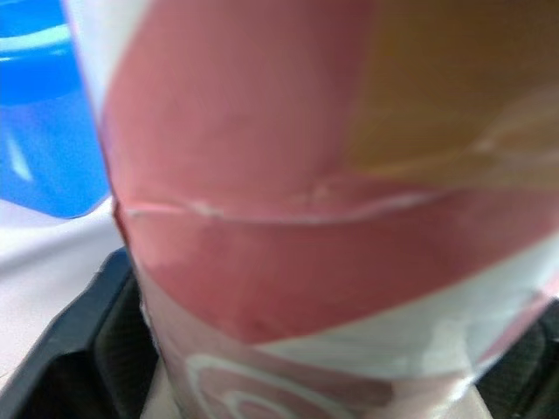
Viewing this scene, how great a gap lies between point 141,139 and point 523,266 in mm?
69

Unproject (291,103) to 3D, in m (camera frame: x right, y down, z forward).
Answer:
(0.001, -0.013, 0.044)

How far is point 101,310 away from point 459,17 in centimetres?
7.0

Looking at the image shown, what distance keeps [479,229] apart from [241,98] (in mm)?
38

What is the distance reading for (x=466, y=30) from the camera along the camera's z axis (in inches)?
1.55

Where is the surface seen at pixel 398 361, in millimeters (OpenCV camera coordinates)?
(17, 21, 48)

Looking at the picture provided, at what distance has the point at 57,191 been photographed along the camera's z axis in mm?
114

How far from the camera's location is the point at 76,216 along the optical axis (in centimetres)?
12.3

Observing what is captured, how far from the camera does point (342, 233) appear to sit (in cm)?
4.5

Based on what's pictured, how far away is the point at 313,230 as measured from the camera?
0.146 ft

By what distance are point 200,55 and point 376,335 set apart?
44 millimetres

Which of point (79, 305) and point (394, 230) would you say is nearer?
point (394, 230)

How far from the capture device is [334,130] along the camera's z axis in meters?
0.044

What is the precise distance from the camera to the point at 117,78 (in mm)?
51

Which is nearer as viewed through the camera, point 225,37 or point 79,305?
point 225,37

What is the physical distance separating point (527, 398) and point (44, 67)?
0.118 m

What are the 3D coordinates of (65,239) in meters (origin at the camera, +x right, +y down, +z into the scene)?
(-0.075, 0.011, 0.119)

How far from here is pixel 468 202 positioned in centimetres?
4.8

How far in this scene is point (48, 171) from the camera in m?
0.108

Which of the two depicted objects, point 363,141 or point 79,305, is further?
point 79,305

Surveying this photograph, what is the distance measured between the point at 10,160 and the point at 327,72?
4.30 inches
